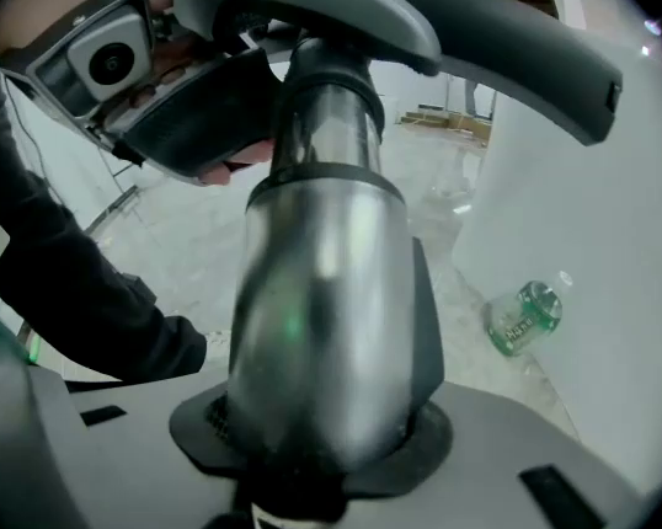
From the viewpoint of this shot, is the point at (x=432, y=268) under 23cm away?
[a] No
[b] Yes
a
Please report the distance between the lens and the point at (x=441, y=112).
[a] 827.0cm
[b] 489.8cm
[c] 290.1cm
c
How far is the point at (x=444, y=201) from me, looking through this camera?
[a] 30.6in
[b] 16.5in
a
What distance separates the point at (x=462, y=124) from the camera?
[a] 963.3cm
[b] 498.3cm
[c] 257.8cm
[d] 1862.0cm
c
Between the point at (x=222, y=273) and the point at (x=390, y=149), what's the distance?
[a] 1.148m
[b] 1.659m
b
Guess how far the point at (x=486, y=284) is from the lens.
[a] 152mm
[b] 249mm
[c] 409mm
c
